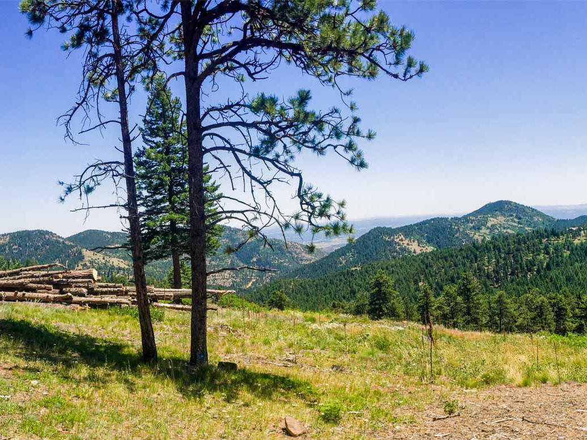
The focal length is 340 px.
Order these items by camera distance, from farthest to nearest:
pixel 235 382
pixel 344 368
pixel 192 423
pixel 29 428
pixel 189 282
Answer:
pixel 189 282 → pixel 344 368 → pixel 235 382 → pixel 192 423 → pixel 29 428

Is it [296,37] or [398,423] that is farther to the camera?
[296,37]

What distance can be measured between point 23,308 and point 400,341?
15374mm

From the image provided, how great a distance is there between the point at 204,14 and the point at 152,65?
117 inches

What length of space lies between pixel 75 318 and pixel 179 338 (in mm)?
4228

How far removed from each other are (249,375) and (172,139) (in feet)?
61.6

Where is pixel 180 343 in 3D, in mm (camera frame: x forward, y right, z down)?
(11922, -3977, 4336)

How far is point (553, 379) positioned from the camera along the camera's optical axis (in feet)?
29.6

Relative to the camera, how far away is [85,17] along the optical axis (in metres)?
9.38

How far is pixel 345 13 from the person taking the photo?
773 cm

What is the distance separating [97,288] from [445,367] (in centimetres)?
1733

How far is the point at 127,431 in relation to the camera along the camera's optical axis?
506 cm

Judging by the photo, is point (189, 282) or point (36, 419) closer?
point (36, 419)

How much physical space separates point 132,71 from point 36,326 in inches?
324

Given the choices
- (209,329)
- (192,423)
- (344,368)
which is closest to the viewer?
(192,423)

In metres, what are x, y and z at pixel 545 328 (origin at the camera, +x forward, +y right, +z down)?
(75.25, 56.00, 24.09)

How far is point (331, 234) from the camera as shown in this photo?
8.10 meters

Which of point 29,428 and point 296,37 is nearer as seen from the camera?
point 29,428

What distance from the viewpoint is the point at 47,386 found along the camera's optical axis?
5988 mm

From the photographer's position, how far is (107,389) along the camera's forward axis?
645 cm

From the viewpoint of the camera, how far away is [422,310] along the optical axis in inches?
3061

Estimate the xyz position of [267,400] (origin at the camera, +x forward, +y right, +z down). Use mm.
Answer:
(7352, -554, 3918)

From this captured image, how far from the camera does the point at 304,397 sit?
7.89 metres
